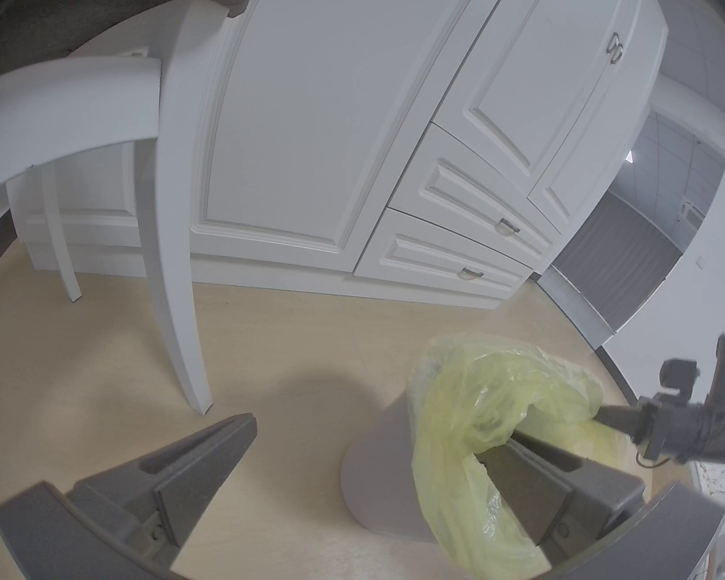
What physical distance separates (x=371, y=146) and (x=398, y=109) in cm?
7.9

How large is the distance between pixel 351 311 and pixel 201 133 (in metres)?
0.479

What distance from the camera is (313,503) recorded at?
23.5cm

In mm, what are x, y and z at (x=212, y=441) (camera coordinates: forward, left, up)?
(58, 50, -50)

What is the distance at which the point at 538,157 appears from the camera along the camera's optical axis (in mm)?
461

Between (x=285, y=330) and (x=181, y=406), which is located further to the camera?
(x=285, y=330)

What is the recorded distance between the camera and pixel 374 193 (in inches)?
16.82

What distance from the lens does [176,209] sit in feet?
0.363

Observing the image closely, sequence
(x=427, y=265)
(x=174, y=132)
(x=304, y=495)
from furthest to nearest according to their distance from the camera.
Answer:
(x=427, y=265) > (x=304, y=495) > (x=174, y=132)

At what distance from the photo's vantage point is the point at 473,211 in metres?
0.527

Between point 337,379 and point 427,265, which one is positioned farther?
point 427,265

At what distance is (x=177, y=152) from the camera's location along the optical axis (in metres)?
0.091

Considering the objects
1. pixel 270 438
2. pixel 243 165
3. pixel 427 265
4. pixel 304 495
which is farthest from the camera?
pixel 427 265

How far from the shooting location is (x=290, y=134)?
1.016 feet

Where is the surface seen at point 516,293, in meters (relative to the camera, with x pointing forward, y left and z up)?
(1.430, -1.073, -0.009)

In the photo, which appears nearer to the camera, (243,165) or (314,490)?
(314,490)

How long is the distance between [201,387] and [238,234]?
280mm

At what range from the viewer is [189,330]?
0.568 ft

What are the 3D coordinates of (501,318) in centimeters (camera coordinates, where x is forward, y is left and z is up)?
(97.4, -65.2, -12.3)

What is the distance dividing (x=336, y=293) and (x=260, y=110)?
1.420ft

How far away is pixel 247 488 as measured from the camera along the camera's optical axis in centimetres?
21.8

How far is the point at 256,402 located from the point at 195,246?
0.999ft

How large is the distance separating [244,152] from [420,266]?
484 mm
